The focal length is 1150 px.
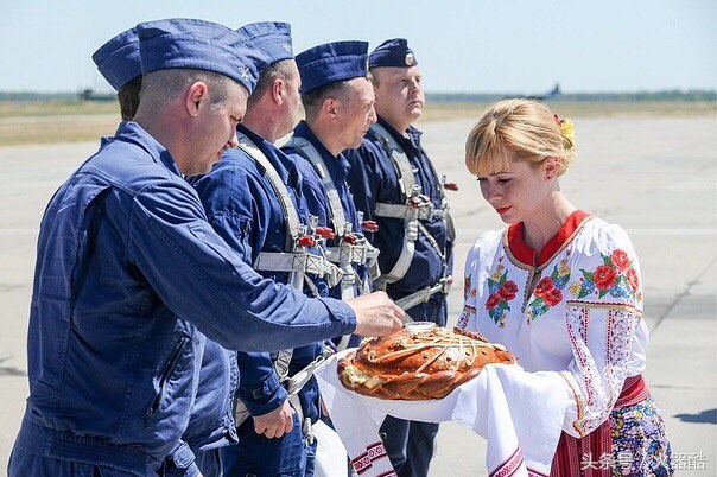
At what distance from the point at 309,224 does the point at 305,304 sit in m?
1.39

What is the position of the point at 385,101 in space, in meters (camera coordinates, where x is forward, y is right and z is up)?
(6.44, 0.15, 0.77)

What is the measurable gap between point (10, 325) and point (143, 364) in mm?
8286

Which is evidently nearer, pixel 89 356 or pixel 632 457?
pixel 89 356

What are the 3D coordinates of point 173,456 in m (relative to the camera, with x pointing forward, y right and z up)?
(2.93, -0.47, -0.56)

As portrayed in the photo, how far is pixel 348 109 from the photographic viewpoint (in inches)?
203

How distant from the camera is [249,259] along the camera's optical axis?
389 centimetres

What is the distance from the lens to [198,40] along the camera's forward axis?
299 cm

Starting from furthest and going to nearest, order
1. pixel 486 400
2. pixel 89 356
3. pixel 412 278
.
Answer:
pixel 412 278 > pixel 486 400 > pixel 89 356

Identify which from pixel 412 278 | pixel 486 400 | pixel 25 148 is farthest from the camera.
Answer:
pixel 25 148

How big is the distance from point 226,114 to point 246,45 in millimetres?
373

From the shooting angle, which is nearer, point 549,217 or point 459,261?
point 549,217

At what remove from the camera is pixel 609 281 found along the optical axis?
354 cm

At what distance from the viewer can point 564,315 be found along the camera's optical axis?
3.59 m

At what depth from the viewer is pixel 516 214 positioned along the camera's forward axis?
3.78 metres

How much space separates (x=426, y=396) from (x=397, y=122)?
10.8 ft

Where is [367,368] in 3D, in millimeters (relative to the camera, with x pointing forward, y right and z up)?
(3363, 26, -381)

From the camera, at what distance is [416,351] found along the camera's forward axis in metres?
3.29

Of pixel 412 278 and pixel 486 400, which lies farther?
pixel 412 278

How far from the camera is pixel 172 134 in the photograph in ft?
9.57

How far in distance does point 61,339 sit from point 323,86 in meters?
2.71

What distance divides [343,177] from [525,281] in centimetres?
148

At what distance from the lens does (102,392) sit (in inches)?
107
